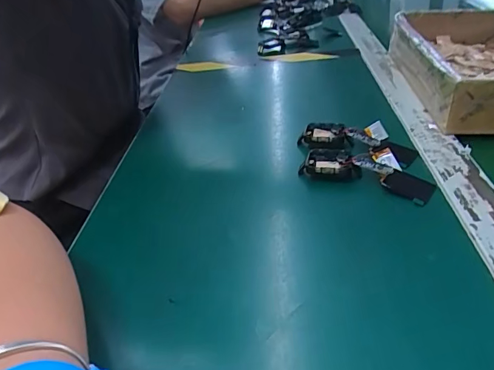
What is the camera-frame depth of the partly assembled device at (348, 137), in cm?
39.8
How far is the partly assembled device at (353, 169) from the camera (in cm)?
35.2
